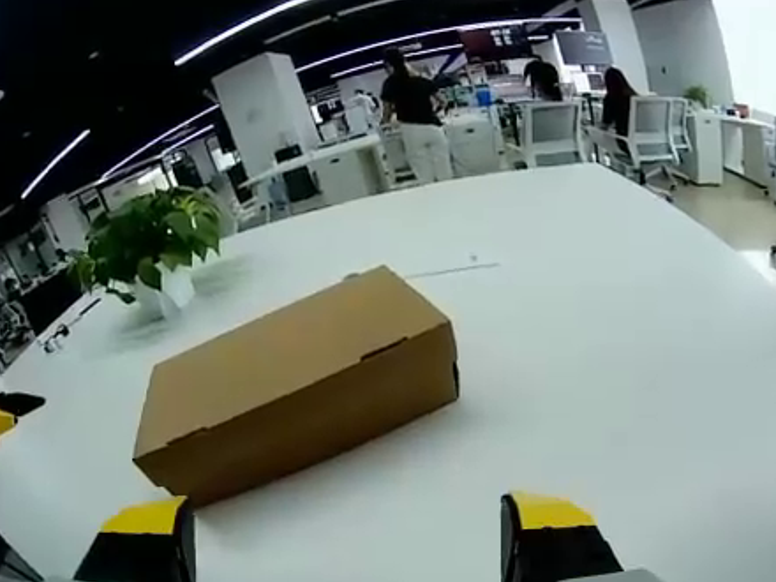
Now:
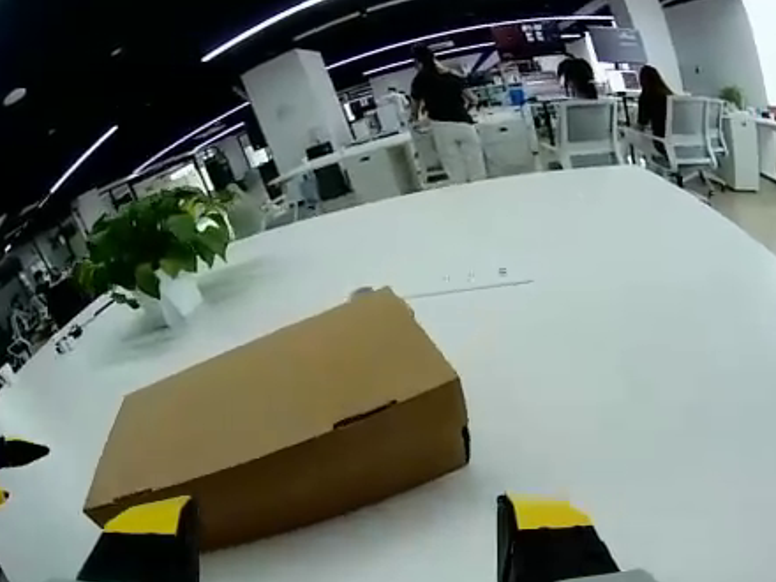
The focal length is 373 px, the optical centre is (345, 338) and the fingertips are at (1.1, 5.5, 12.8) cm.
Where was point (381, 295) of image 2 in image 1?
[376, 272]
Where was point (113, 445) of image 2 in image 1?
[151, 403]
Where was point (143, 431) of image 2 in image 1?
[178, 389]
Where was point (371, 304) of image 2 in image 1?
[369, 277]
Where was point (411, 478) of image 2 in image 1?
[411, 413]
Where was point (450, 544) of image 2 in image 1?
[446, 472]
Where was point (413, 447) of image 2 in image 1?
[407, 385]
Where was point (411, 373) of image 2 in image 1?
[408, 323]
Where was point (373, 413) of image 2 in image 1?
[389, 348]
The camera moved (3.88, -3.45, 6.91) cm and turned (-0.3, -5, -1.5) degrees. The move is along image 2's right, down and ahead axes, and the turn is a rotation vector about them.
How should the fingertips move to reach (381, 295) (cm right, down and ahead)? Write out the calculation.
Same point in image 1: (376, 272)
Lens distortion: small
Without the rotation = (376, 272) rotated by (0.3, 5, 1.5) degrees = (411, 270)
Shift in x = 411 - 381 = 30 px
Pixels from centre = 411 - 345 = 66 px
Depth = (focal length · move right - pixels from centre · move ahead) / shift = (373 · 3.88 - 66 · 6.91) / 30 = (1447.24 - 456.06) / 30 = 991.18 / 30 = 33.0 cm
Right of the camera = (x - centre x) · depth / focal length = (381 - 345) · 33.0 / 373 = 3.2 cm
Down from the camera = (y - centre y) · depth / focal length = (295 - 338) · 33.0 / 373 = -3.8 cm
From the fingertips = (right, down, depth) - fingertips = (3.2, -3.8, 33.0) - (1.1, 5.5, 12.8) = (2.1, -9.3, 20.2) cm
Between the fingers? no
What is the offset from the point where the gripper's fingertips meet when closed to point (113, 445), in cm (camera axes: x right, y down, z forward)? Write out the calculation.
Same point in image 1: (151, 403)
Lens distortion: too large to triangulate
Depth ≈ 27.5 cm
Right of the camera ≈ -20.7 cm
Down from the camera ≈ 9.5 cm
From the fingertips = (right, down, depth) - fingertips = (-20.7, 9.5, 27.5) - (1.1, 5.5, 12.8) = (-21.8, 4.0, 14.7) cm
Between the fingers? no
